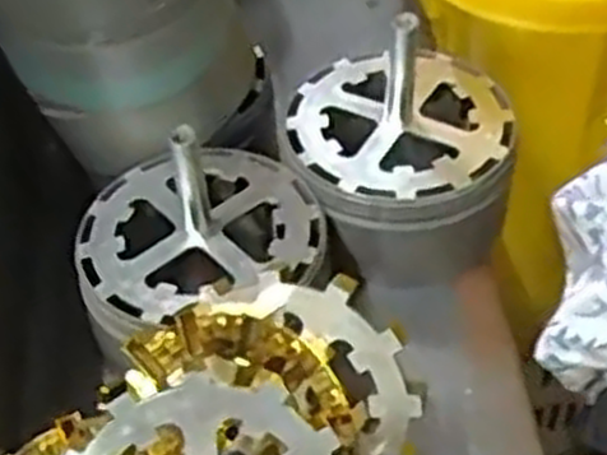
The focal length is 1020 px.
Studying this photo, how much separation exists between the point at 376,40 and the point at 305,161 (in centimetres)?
25.0

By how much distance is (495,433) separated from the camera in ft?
1.734

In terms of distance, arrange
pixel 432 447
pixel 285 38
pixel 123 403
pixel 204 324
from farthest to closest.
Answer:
pixel 285 38
pixel 432 447
pixel 204 324
pixel 123 403

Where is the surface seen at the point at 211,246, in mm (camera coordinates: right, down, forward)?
(-49, 10, 534)

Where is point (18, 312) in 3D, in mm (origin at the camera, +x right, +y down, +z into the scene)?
(-159, 47, 559)

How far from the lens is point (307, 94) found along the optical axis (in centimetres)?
61.8

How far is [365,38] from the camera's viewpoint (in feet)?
2.608

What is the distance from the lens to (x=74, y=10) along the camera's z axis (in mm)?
502

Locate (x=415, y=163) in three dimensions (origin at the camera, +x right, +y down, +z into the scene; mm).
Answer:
(62, -35, 583)

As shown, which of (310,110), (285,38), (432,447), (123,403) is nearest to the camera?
(123,403)

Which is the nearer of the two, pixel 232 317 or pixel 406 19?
pixel 232 317

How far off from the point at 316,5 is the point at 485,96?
23.3 centimetres

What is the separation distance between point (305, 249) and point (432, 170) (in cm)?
8.9

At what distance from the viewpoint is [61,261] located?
2.171 ft

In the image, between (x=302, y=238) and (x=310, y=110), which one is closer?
(x=302, y=238)

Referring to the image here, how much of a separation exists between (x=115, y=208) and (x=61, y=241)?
0.140 meters

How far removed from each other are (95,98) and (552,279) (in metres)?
0.379

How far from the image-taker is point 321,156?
0.577 m

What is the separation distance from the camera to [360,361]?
454 millimetres

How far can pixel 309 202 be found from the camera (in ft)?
1.824

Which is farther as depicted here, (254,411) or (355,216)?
(355,216)

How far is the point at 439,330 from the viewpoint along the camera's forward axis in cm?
58.3

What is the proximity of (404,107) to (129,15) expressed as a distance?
0.542 ft
